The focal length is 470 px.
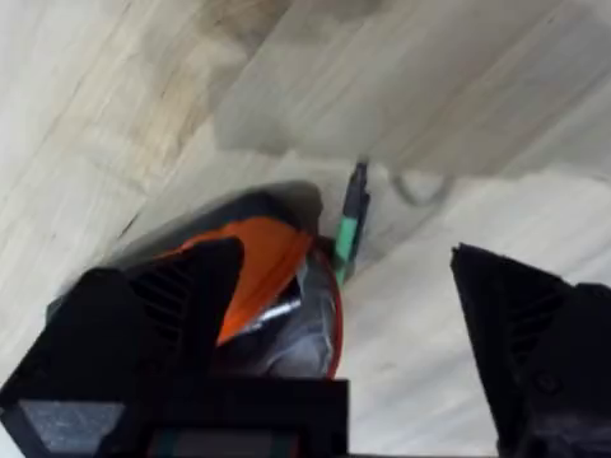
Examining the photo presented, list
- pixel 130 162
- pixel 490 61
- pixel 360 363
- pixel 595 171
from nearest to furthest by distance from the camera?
1. pixel 490 61
2. pixel 595 171
3. pixel 130 162
4. pixel 360 363

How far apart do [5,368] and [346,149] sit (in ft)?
1.221

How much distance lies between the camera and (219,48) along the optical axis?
0.234 meters

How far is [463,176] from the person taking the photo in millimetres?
257

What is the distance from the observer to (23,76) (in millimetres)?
258

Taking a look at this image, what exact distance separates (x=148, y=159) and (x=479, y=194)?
7.61 inches

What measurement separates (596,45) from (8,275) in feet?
1.311

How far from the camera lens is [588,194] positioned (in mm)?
252

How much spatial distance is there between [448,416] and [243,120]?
30.7 cm

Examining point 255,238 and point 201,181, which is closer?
point 255,238

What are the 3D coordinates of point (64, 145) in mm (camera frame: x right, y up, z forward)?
(-139, 48, 280)

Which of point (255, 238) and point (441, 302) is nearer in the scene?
point (255, 238)

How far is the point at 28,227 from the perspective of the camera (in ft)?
1.062

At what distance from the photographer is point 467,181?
0.848 feet

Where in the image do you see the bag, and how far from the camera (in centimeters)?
[262,260], 23.5 centimeters

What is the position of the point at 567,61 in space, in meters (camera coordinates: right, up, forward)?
(0.126, 0.081, 0.213)

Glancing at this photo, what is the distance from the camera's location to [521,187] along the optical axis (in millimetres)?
256

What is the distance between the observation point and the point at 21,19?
9.43 inches
